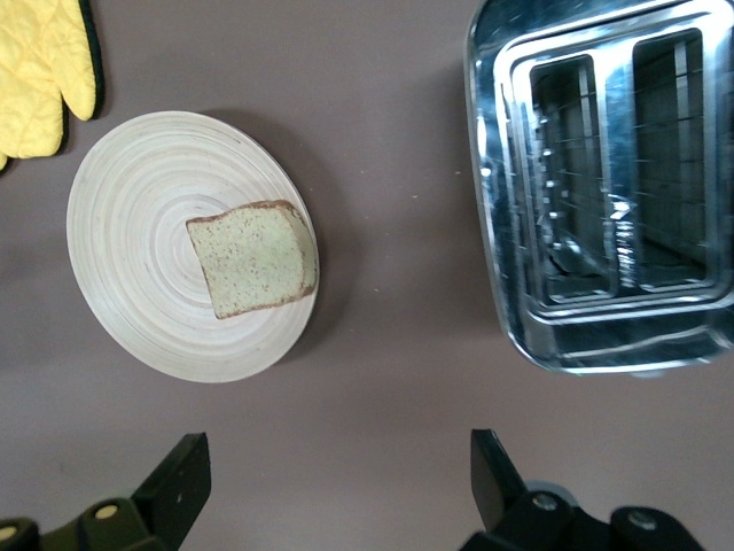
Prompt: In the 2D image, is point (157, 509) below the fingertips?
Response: Yes.

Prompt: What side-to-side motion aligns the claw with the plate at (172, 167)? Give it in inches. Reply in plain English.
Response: It's 7.8 inches left.

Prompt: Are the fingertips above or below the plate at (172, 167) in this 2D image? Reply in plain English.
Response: In the 2D image, the fingertips are below the plate at (172, 167).

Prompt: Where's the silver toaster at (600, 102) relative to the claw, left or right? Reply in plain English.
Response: Should be right.

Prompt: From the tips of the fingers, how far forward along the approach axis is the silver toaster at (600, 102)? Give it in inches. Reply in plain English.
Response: That'd be 3.9 inches.

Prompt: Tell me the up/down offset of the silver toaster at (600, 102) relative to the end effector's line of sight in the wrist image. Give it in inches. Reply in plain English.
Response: 5.8 inches up in the wrist view.

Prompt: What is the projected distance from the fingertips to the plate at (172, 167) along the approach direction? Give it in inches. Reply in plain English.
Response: 13.2 inches forward.

